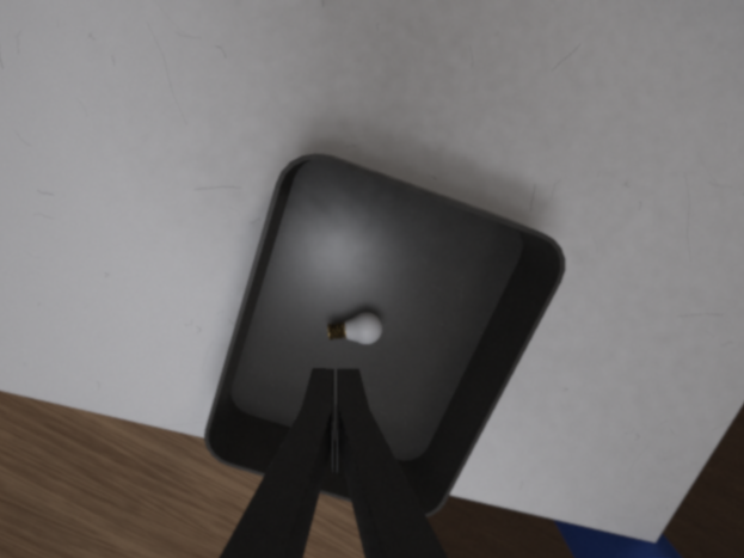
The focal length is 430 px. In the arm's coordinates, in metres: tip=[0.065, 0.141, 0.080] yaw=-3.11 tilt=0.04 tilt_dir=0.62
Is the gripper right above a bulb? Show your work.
Bulb: at (357, 329)
Where the gripper would land: (343, 268)
Gap right in the picture ≈ 0.012 m
Gap up in the picture ≈ -0.041 m
Picture right, in the arm's axes = (cos(yaw), sin(yaw)) = (cos(-3.11), sin(-3.11)) = (-1.000, -0.032)
Picture up, in the arm's axes = (-sin(yaw), cos(yaw)) = (0.032, -1.000)
Move = gap right * picture right + gap up * picture up = 0.012 * (-1.000, -0.032) + (-0.041) * (0.032, -1.000) = (-0.013, 0.041) m
New position = tip + move = (0.065, 0.141) + (-0.013, 0.041) = (0.052, 0.182) m
Distance to move = sqrt((-0.013)^2 + 0.041^2) = 0.043 m
Lined up (within 0.02 m)? 0.043 >= 0.02, so no
